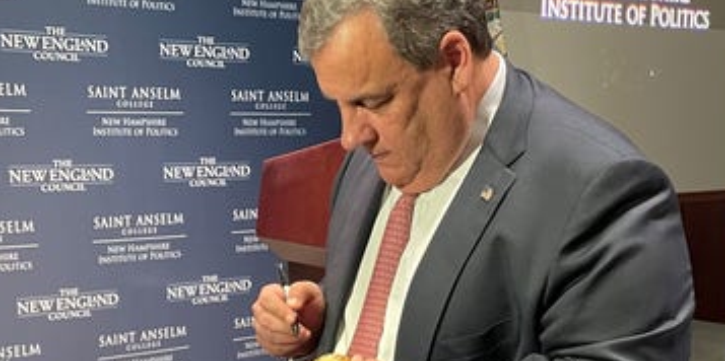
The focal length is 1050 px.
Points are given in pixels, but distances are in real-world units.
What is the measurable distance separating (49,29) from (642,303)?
3065mm

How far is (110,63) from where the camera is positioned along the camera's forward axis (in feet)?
12.7

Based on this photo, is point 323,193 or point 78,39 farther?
point 78,39

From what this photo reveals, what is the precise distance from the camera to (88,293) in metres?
3.90

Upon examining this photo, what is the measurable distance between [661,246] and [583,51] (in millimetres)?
4584

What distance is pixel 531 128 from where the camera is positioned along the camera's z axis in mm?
1204

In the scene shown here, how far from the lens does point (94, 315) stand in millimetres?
3924

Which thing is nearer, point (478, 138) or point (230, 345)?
point (478, 138)

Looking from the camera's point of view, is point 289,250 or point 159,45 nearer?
point 289,250

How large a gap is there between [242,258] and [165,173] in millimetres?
509

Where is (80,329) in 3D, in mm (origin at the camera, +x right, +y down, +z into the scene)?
(-1047, 555, 3893)

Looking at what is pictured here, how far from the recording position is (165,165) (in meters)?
4.07

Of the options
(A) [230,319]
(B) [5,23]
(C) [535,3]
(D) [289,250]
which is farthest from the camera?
(C) [535,3]

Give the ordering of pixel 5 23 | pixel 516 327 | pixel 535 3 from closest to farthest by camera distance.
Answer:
pixel 516 327 < pixel 5 23 < pixel 535 3

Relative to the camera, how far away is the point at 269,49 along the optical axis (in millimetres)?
4336

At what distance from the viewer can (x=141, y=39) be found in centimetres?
395

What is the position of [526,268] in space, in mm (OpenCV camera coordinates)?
(177, 95, 1122)

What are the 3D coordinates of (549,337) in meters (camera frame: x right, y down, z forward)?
(0.20, 0.17, 1.10)

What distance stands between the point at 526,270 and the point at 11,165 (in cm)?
291

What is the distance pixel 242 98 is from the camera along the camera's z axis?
428 centimetres

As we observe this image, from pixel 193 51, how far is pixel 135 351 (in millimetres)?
1190

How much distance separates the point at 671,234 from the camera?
3.70 ft

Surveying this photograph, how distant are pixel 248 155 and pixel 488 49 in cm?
314
